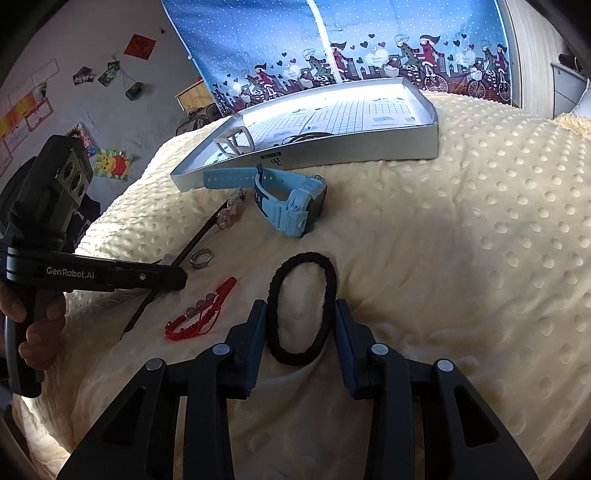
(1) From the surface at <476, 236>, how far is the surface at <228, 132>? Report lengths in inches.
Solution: about 11.1 in
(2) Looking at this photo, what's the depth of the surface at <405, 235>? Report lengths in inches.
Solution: about 5.2 in
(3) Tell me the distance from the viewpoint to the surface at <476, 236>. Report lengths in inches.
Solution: about 4.3 in
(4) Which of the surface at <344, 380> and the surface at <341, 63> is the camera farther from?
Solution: the surface at <341, 63>
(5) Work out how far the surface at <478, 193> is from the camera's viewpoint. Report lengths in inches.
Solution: about 5.1 in
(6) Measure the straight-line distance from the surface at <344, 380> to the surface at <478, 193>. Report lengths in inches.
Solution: about 6.4 in
